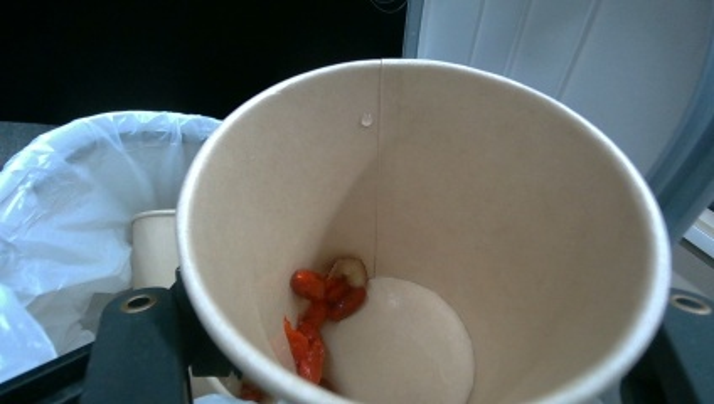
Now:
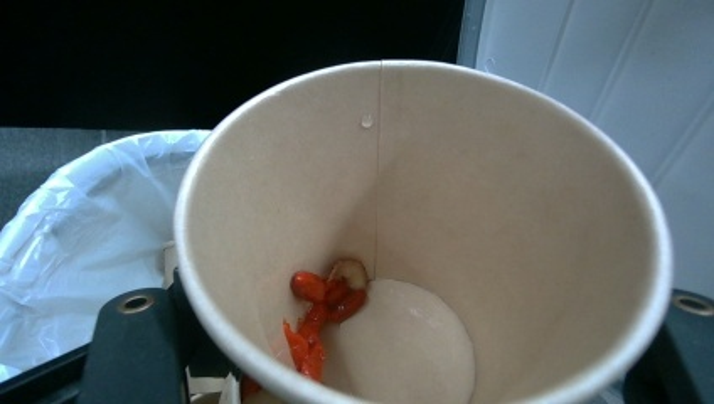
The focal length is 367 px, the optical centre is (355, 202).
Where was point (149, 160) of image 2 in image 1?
[122, 136]
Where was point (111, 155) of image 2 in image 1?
[88, 128]
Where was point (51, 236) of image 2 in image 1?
[32, 192]
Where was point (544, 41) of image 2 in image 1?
[465, 44]
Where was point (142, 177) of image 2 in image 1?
[115, 151]
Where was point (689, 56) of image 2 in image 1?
[552, 56]
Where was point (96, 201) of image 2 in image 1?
[73, 167]
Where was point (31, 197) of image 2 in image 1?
[15, 156]
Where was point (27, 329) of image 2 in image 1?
[12, 265]
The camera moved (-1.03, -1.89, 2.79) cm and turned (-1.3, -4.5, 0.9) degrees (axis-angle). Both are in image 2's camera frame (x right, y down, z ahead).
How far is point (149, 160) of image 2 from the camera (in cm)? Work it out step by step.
In image 1: (122, 136)
Lens distortion: small
With the camera's turn undone = (122, 136) rotated by (1.3, 4.5, -0.9) degrees = (159, 134)
Shift in y = 134 - 160 = -26 px
Pixels from centre = 134 - 202 = -68 px
Depth = (focal length * move down - pixels from centre * move ahead) / shift = (367 * (-1.89) - (-68) * 2.79) / (-26) = (-693.63 - (-189.72)) / (-26) = -503.91 / (-26) = 19.4 cm
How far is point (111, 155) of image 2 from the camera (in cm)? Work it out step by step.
In image 1: (88, 128)
Lens distortion: small
With the camera's turn undone = (88, 128) rotated by (1.3, 4.5, -0.9) degrees = (128, 127)
Shift in y = 127 - 155 = -28 px
Pixels from centre = 127 - 202 = -75 px
Depth = (focal length * move down - pixels from centre * move ahead) / shift = (367 * (-1.89) - (-75) * 2.79) / (-28) = (-693.63 - (-209.25)) / (-28) = -484.38 / (-28) = 17.3 cm
